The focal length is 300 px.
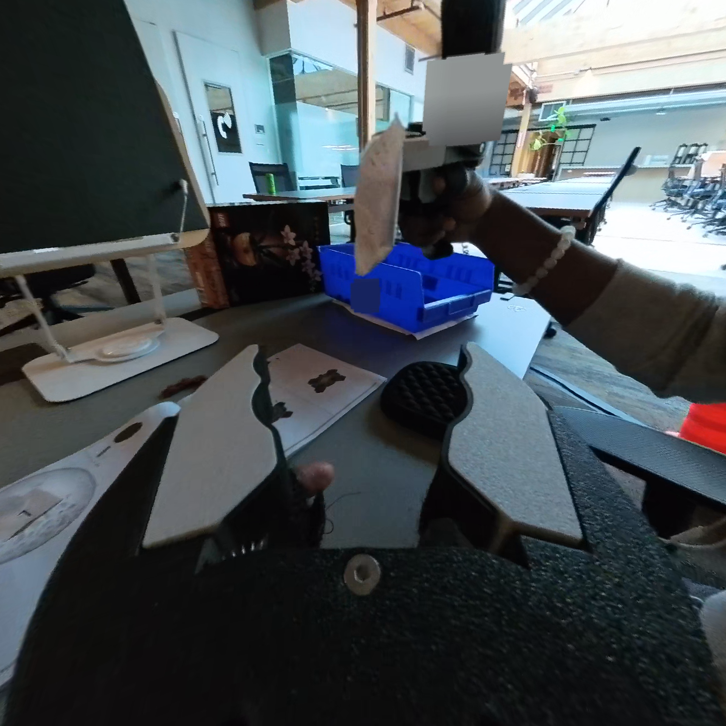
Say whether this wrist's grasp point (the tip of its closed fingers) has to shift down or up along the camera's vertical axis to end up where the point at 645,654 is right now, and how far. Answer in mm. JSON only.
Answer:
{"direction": "down", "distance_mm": 51}

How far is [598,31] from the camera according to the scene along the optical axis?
477.0 centimetres

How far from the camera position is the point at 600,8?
463.5cm

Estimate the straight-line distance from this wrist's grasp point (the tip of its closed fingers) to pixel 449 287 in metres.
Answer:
0.557

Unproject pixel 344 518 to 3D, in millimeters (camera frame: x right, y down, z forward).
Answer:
(-15, 125, 245)

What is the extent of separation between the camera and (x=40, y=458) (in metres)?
0.300

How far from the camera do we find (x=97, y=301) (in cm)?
258.9

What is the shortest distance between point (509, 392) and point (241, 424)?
0.080 metres

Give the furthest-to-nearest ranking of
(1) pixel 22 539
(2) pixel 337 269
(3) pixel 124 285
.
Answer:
(3) pixel 124 285, (2) pixel 337 269, (1) pixel 22 539

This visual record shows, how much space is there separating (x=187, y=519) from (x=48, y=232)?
1.541ft

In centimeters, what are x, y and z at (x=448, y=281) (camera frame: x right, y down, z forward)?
(18.1, -17.2, 64.4)

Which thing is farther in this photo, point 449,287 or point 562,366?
point 562,366

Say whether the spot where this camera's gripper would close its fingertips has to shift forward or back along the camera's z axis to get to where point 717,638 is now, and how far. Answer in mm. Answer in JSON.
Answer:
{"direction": "forward", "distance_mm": 63}

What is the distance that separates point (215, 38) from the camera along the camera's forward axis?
4.092m

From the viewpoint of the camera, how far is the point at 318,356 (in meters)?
0.469

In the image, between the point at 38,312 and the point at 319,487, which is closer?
the point at 319,487

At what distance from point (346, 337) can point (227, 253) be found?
0.996 feet

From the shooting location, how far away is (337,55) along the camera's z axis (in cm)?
498.0

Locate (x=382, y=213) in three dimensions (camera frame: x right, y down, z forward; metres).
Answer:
(0.010, -0.080, 0.162)

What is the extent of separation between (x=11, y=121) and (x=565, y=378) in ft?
6.332

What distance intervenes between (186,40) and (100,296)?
3.675m

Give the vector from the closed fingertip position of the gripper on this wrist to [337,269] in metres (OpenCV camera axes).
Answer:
(-0.050, -0.177, 0.459)

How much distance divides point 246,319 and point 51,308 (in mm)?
2050

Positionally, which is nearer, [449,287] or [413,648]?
[413,648]

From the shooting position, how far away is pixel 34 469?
11.33 inches

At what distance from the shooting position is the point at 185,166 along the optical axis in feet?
1.510

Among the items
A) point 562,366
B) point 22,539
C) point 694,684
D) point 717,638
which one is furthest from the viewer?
point 562,366
